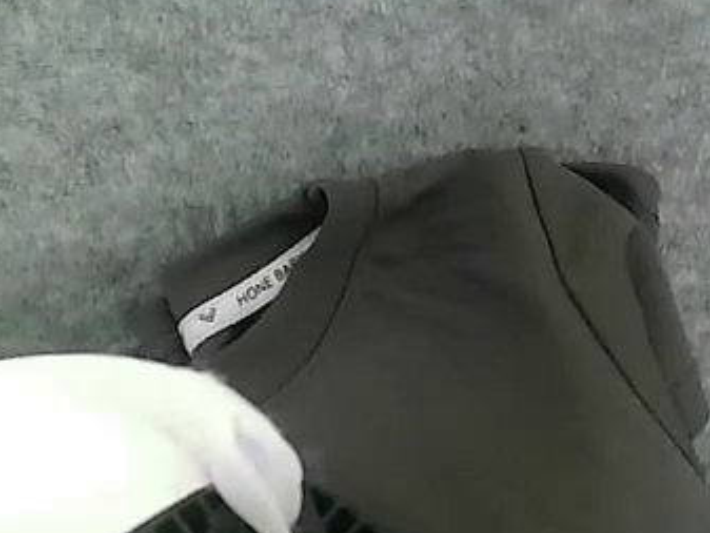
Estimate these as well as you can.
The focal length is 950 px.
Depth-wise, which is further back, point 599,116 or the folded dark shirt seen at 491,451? point 599,116
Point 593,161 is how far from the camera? about 34 centimeters
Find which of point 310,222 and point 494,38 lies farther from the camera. point 494,38
